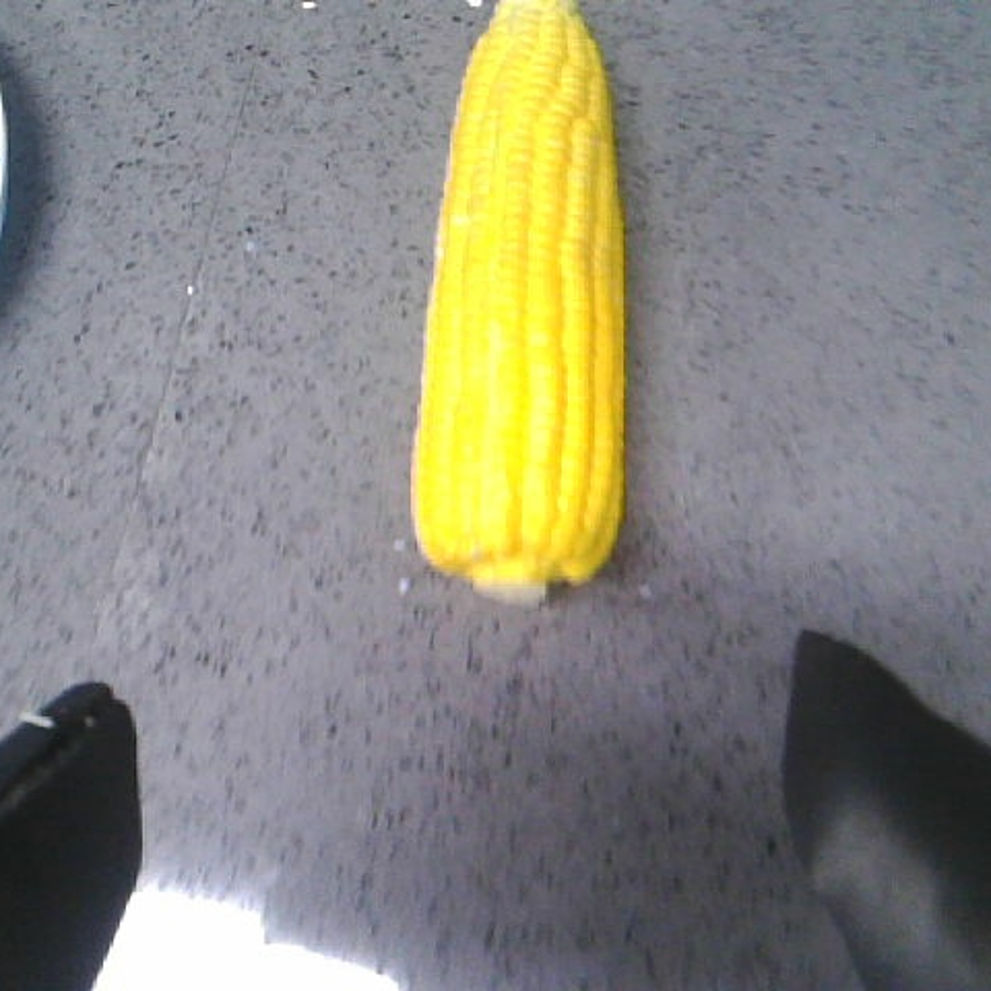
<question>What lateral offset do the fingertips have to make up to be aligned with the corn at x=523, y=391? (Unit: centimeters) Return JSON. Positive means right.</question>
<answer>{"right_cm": 1.3}</answer>
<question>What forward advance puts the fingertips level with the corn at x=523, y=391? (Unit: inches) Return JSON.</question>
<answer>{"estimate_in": 5.2}</answer>
